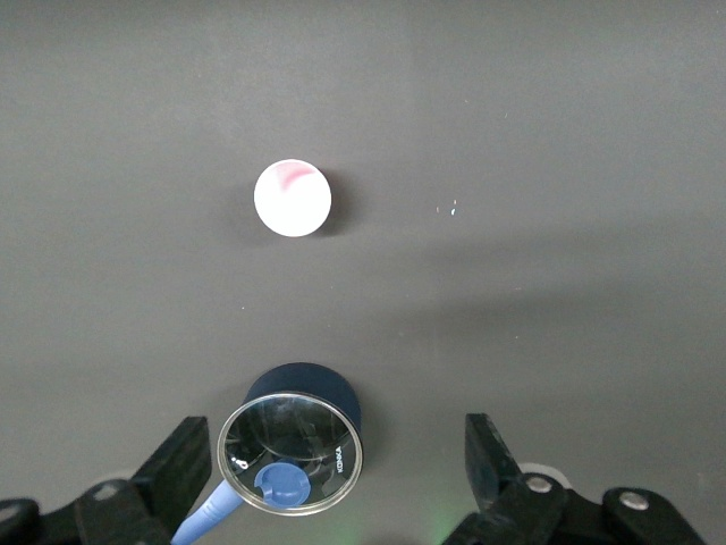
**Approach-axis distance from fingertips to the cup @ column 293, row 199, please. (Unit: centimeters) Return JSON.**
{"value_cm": 30.0}

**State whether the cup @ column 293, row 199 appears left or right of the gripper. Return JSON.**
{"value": "left"}

